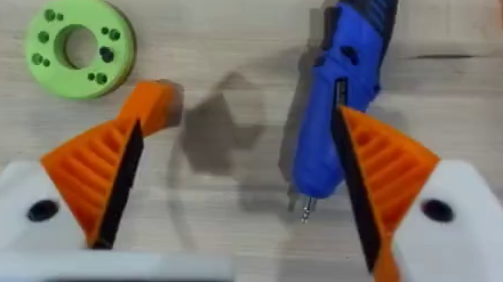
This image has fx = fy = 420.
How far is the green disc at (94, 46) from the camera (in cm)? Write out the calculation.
Real size: about 9.2 cm
Edges: (25, 46), (134, 46)
Size in the image = 134 - 25 = 109 px
Depth = focal length * real size / size in the image = 420 * 9.2 / 109 = 35.4 cm
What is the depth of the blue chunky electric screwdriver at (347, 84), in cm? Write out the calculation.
Real size: about 5.3 cm
Edges: (311, 76), (377, 91)
Size in the image = sqrt((377 - 311)^2 + (91 - 76)^2) = 68 px
Depth = focal length * real size / size in the image = 420 * 5.3 / 68 = 32.7 cm
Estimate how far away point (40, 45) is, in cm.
35.2
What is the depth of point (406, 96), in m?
0.36
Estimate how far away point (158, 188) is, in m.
0.37
